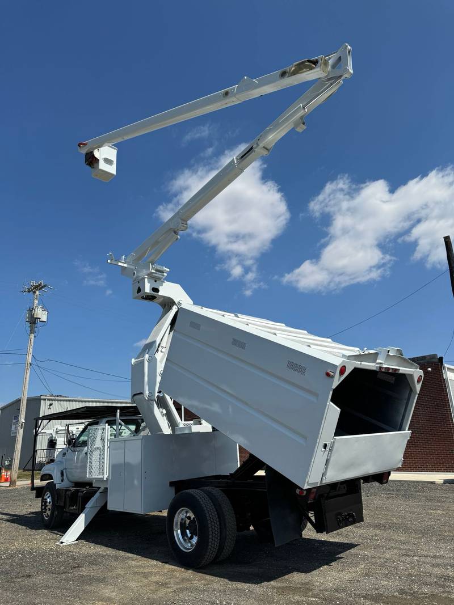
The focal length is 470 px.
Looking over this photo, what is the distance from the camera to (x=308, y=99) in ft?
21.7

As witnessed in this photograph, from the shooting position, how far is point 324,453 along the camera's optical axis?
16.4 feet

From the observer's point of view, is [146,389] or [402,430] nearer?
[402,430]

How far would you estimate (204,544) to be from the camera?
5.66m

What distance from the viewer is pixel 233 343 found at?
614 centimetres

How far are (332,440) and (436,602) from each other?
1779mm

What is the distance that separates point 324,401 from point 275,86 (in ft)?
15.2

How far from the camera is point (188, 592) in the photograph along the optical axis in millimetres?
4973

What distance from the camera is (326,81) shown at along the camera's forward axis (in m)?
6.43

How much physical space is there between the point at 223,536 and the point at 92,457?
12.2ft

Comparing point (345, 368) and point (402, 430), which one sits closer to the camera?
point (345, 368)

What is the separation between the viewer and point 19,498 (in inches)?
626

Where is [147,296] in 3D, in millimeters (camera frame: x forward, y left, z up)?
(8234, 1411, 100)

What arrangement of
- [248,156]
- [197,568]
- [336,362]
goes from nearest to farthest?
[336,362] → [197,568] → [248,156]

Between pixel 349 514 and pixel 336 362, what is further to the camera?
pixel 349 514

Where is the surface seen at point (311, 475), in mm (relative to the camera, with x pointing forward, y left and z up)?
(4934, -899, -1835)

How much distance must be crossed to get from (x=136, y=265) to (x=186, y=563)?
5.08 metres

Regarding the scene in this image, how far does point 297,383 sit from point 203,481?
2.58 metres

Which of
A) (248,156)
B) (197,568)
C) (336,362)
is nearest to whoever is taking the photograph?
(336,362)

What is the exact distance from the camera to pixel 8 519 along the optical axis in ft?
35.0

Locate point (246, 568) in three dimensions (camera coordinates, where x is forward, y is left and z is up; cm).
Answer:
(588, -25, -337)

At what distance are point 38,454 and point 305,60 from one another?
103 feet

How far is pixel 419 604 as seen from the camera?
4.50 meters
